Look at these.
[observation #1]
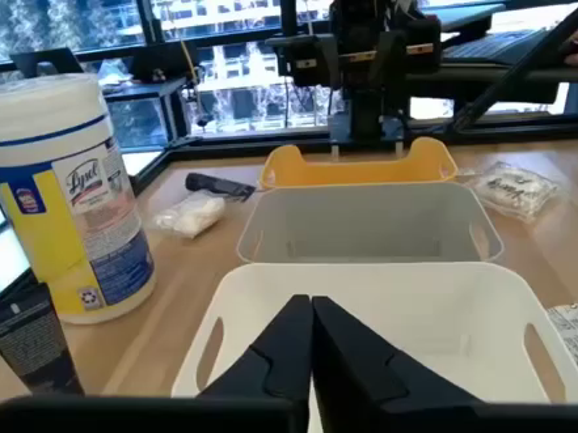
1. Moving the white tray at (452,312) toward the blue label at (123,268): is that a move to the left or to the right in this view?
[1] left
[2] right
[1] left
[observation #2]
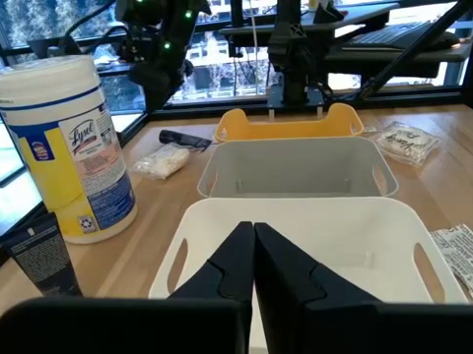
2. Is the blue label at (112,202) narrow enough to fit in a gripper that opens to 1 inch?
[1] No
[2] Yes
[1] No
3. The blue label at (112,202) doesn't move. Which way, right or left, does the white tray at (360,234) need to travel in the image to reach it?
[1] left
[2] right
[1] left
